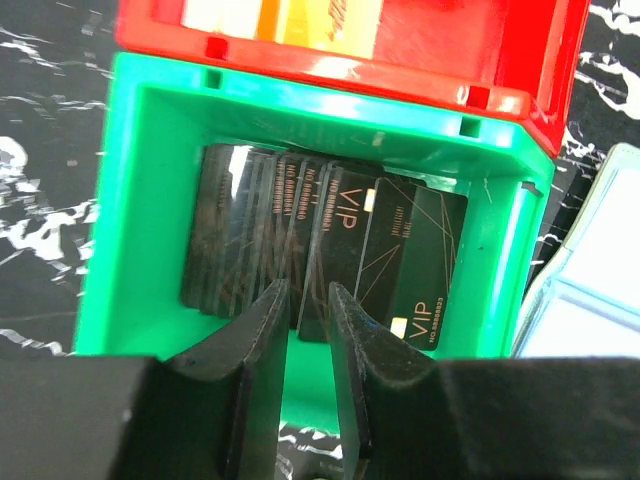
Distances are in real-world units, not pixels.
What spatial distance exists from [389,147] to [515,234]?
0.07 metres

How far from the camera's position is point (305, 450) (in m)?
0.22

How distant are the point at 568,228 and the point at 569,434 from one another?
0.22 m

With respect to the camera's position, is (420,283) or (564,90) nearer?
(564,90)

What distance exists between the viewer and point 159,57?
0.438 feet

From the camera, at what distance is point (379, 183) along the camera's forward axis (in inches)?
7.54

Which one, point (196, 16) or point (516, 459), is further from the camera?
point (196, 16)

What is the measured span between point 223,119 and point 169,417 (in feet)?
0.48

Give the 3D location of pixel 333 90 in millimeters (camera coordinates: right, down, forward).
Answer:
(7, -51, 132)

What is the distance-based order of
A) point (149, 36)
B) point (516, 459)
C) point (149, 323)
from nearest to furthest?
point (516, 459) → point (149, 36) → point (149, 323)

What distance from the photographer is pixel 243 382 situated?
0.07 m

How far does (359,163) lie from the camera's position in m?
0.19

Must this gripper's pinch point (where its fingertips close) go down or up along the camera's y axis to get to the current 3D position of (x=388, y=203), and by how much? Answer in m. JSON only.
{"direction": "up", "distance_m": 0.038}

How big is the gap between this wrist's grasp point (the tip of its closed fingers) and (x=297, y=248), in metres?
0.05

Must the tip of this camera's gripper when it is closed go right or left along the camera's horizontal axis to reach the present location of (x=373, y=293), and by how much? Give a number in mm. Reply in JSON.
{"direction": "right", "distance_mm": 33}

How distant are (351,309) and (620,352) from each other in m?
0.18

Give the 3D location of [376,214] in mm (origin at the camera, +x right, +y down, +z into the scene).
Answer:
(31, -14, 194)

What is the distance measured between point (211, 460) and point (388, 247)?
0.494 feet

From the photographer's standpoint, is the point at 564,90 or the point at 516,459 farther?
the point at 564,90

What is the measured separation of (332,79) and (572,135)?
5.96 inches

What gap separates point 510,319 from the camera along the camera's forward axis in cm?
17.8

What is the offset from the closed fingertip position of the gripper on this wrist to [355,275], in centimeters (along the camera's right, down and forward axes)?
(2.3, -0.2, 4.8)

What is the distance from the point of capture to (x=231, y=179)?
0.20 metres

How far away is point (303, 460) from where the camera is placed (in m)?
0.23

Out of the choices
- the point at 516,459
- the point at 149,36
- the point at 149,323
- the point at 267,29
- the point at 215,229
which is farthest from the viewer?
the point at 215,229

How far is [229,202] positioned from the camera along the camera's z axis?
201mm

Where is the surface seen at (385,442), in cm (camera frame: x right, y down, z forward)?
(1.1, 3.1, 6.0)
